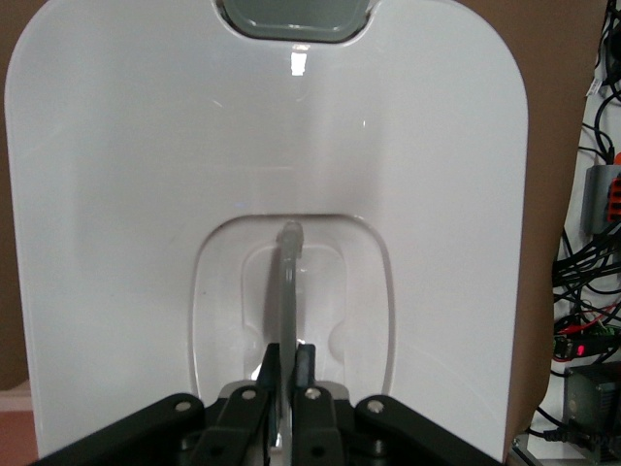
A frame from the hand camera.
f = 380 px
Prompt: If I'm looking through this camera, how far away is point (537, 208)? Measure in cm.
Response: About 50.6 cm from the camera.

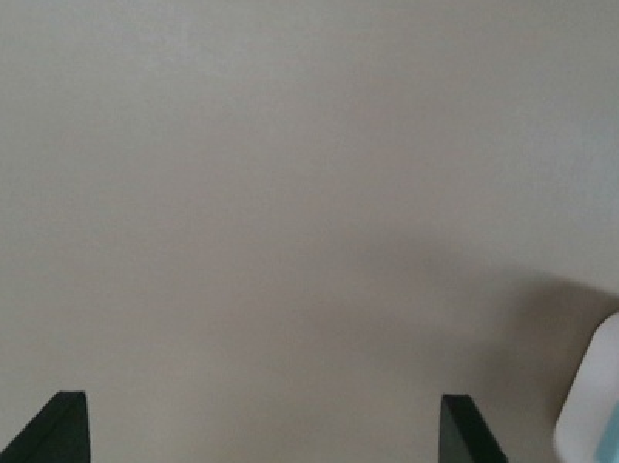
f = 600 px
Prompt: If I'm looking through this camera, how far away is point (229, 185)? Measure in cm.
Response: About 64.7 cm from the camera.

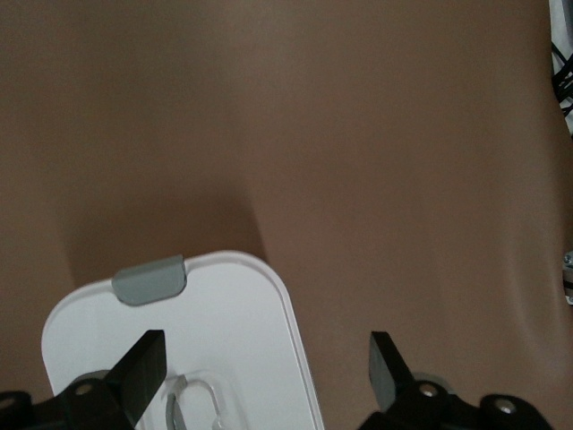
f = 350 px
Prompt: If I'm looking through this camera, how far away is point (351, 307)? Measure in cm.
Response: About 48.9 cm from the camera.

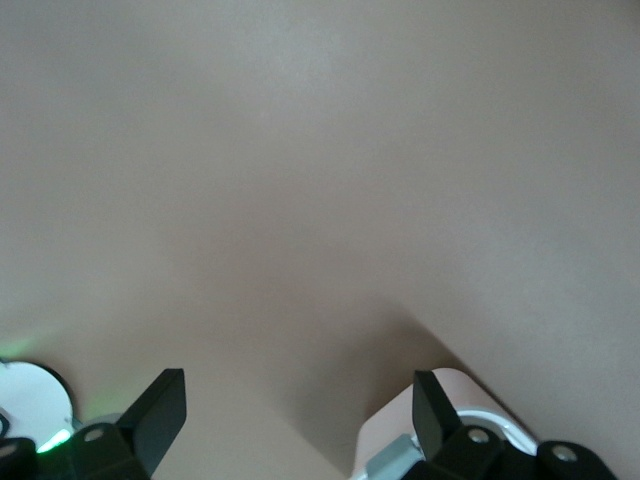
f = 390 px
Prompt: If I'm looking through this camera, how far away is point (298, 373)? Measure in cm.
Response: About 57.1 cm from the camera.

